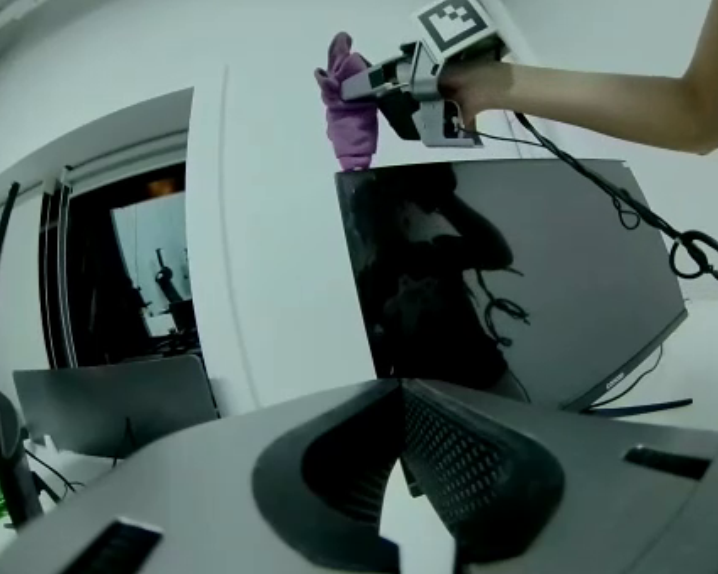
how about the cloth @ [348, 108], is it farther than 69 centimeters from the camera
no
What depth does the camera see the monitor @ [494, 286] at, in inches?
The depth is 11.0 inches.
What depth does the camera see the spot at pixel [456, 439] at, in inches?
The depth is 3.0 inches.
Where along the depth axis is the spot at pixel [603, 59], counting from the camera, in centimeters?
49.4 centimeters or so.
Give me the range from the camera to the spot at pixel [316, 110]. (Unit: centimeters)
About 67.7 centimeters from the camera.
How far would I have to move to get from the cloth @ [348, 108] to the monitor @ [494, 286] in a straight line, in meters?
Close to 0.289 meters.
